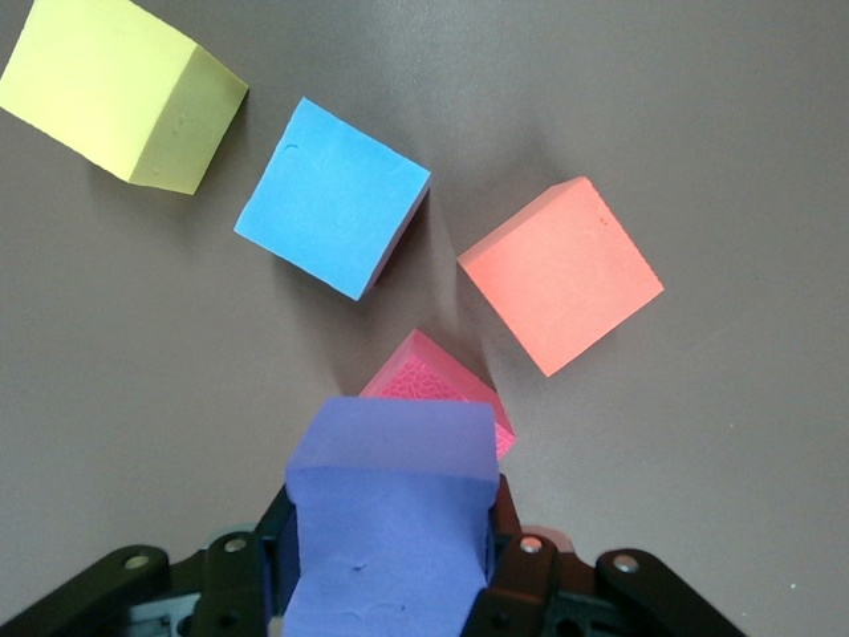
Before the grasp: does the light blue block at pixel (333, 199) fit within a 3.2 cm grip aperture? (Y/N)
N
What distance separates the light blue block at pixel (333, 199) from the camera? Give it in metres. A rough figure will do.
Looks like 0.21 m.
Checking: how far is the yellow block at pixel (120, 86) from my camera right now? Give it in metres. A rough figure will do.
Approximately 0.20 m.
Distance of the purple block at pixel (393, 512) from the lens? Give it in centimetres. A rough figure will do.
13 cm from the camera.
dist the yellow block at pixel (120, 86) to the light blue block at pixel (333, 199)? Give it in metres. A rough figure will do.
Best guess: 0.09 m.
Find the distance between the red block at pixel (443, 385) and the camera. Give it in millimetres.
It's about 219 mm away.
